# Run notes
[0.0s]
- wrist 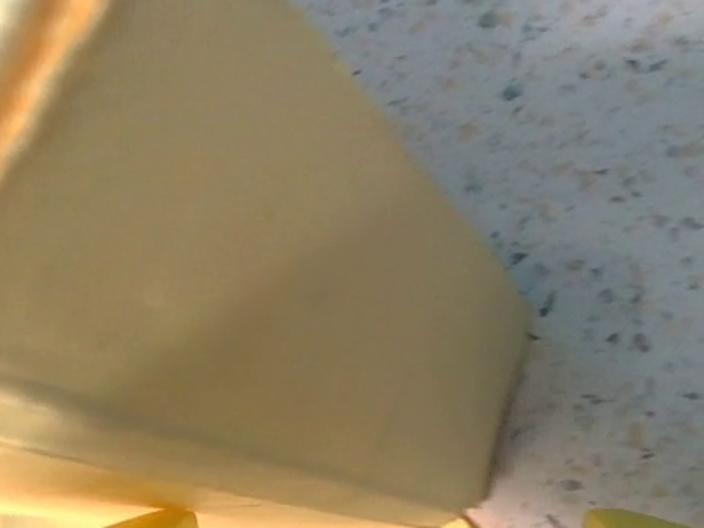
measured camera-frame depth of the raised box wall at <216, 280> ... 66 millimetres.
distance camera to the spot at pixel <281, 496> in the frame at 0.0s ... 86 millimetres.
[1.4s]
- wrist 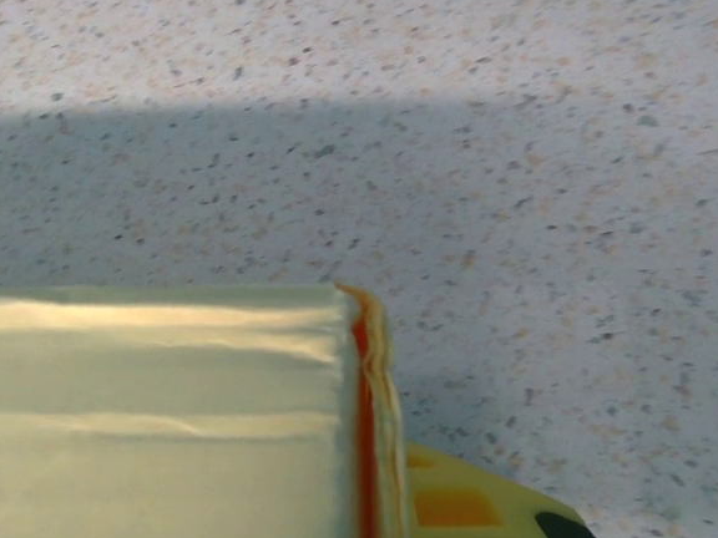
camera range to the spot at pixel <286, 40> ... 178 millimetres.
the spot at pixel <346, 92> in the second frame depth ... 168 millimetres.
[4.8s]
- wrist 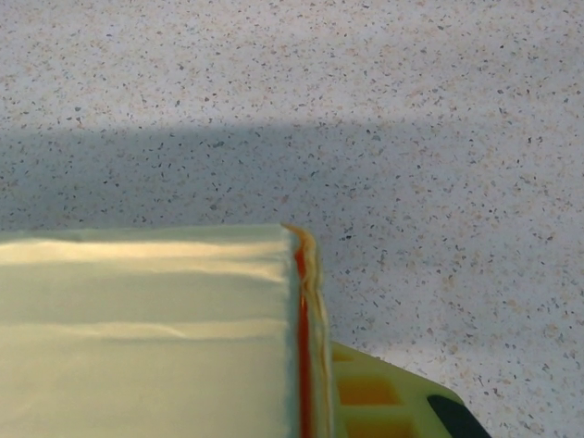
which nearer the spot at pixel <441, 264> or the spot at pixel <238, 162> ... The spot at pixel <441, 264>.
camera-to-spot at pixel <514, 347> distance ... 180 millimetres.
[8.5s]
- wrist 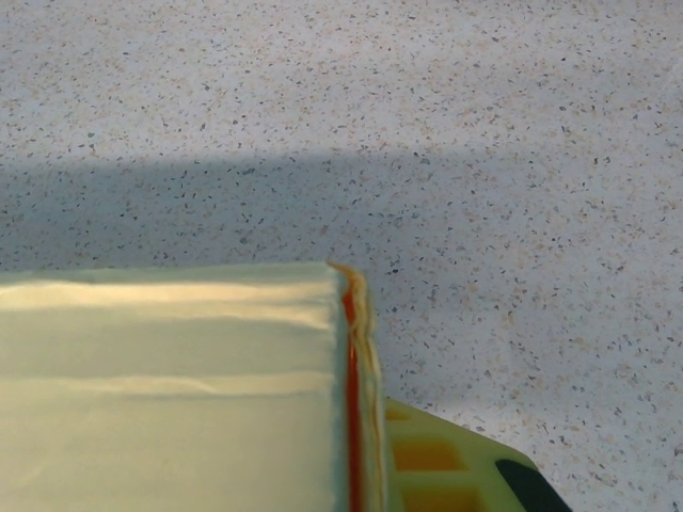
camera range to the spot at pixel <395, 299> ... 208 millimetres.
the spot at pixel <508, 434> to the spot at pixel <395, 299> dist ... 78 millimetres.
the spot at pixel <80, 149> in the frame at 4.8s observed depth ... 242 millimetres.
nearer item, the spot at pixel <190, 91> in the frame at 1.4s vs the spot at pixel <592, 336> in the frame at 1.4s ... The spot at pixel <592, 336> in the frame at 1.4s.
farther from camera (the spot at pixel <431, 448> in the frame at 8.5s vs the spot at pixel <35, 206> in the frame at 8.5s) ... The spot at pixel <35, 206> in the frame at 8.5s.
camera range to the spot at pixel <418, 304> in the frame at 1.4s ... 146 millimetres.
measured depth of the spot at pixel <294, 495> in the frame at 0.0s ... 87 millimetres.
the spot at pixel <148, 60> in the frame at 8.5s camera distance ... 282 millimetres.
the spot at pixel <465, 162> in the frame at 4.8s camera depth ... 220 millimetres.
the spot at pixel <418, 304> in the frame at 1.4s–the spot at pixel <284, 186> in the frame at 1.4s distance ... 59 millimetres.
